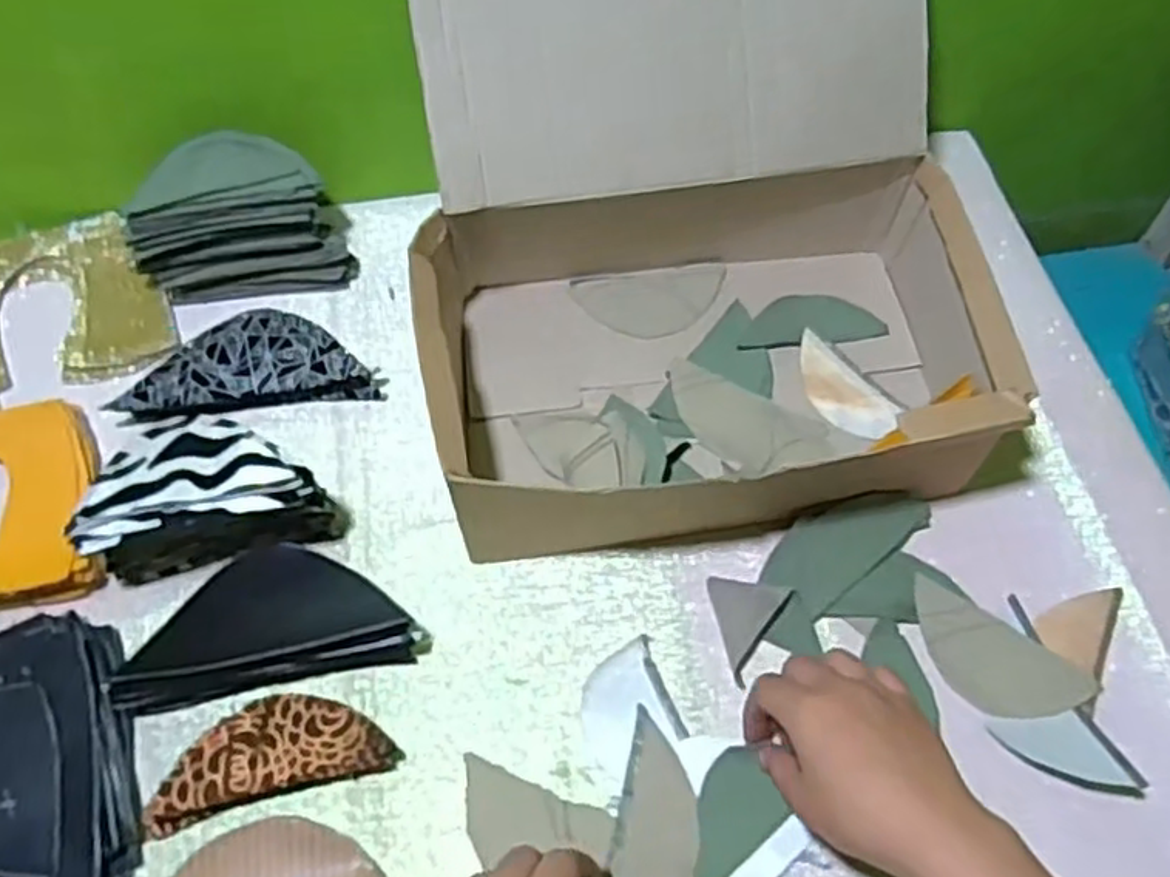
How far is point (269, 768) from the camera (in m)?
0.468
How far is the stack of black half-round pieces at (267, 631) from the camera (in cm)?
50.6
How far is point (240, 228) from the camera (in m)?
0.594
